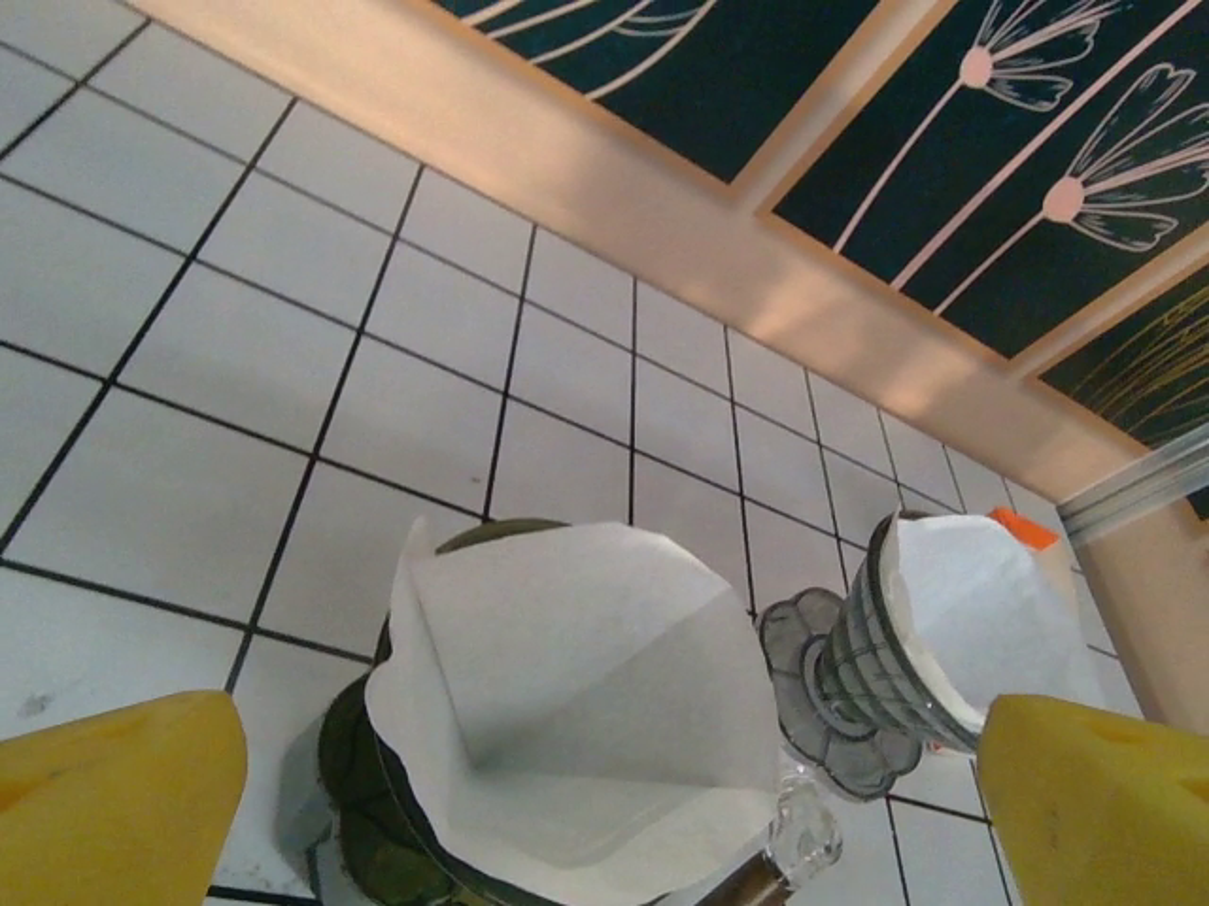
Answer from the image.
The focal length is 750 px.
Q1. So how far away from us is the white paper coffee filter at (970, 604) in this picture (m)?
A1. 0.318 m

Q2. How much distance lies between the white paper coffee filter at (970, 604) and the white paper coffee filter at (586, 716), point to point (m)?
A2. 0.187 m

